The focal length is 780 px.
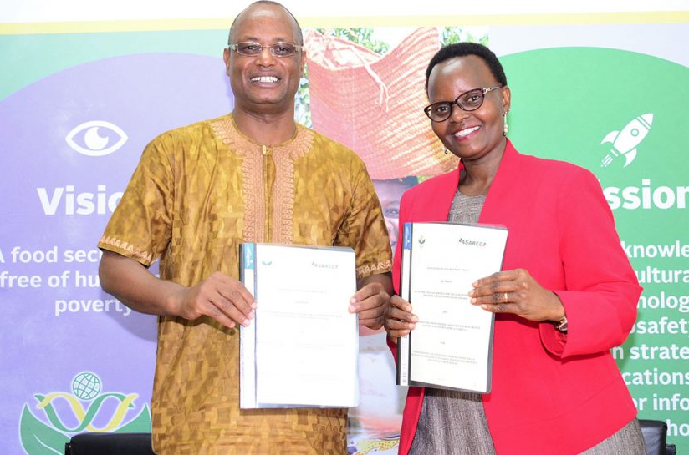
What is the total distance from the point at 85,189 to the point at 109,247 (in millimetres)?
2046

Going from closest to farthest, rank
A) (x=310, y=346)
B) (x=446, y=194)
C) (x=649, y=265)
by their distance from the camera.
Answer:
(x=310, y=346)
(x=446, y=194)
(x=649, y=265)

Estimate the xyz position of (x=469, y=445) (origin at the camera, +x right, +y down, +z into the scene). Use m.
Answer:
(0.36, 0.63, 2.26)

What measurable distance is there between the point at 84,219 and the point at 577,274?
2907 millimetres

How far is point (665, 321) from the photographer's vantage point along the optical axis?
4.07 m

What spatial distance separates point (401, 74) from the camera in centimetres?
424

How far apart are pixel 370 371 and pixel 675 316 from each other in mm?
1621

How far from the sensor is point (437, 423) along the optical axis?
2342mm

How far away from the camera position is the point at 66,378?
4.24 metres

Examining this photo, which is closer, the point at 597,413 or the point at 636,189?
the point at 597,413

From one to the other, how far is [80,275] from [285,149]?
2.12m

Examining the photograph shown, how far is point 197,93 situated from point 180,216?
1.98 m

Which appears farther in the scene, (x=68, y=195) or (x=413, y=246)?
(x=68, y=195)

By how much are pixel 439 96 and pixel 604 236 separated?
2.19 ft

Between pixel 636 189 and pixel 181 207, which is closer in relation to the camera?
pixel 181 207

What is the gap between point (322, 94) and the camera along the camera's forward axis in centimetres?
427

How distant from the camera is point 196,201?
2481mm

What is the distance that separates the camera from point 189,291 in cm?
222

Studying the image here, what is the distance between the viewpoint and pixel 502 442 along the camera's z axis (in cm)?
218

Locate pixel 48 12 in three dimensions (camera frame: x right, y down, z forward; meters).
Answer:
(-1.62, -1.18, 4.35)

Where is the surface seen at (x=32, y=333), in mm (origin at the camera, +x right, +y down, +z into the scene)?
(-1671, 569, 4241)

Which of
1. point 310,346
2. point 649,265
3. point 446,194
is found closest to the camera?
point 310,346

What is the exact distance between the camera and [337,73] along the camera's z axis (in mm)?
4267
